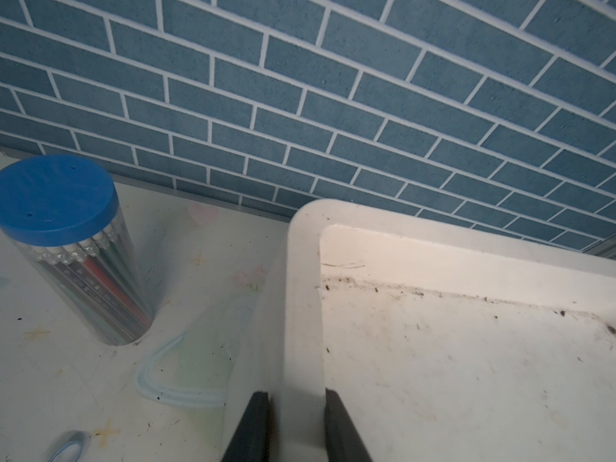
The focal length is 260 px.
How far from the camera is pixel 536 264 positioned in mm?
158

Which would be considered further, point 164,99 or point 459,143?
point 459,143

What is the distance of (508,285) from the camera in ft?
0.560

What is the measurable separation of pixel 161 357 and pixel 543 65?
1.825 feet

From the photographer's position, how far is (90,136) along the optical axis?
1.310ft

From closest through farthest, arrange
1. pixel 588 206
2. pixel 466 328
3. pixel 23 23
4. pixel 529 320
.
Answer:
pixel 466 328 < pixel 529 320 < pixel 23 23 < pixel 588 206

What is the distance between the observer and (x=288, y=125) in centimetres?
38.5

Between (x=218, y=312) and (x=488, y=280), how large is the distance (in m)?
0.308

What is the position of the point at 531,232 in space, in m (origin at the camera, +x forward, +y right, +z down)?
(0.546, 0.445, 0.005)

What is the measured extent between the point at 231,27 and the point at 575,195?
59.0 centimetres

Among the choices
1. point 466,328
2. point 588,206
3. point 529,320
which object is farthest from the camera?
point 588,206

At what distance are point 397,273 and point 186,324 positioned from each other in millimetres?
287

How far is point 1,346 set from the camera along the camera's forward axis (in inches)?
9.88

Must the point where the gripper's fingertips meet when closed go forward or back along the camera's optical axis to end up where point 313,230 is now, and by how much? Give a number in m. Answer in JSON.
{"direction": "forward", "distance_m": 0.025}

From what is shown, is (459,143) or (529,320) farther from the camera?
(459,143)

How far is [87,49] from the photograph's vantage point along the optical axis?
31.9 cm

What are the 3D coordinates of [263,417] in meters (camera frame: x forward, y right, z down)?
(0.075, -0.014, 0.053)

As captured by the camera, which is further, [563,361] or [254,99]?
[254,99]

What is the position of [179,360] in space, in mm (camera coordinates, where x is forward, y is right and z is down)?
(298, -158, 148)

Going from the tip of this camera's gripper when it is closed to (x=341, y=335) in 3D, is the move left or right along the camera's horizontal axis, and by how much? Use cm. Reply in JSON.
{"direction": "right", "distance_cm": 2.2}

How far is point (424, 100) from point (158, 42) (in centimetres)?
34.0

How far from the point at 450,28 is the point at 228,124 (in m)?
0.292

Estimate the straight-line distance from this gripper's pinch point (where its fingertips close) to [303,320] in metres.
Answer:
0.026

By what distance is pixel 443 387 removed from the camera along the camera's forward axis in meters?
0.131

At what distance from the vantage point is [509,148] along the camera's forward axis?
0.409 meters

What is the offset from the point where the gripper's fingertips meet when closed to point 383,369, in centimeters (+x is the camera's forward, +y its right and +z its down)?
(3.5, 4.2, 0.8)

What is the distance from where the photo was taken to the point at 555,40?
317 millimetres
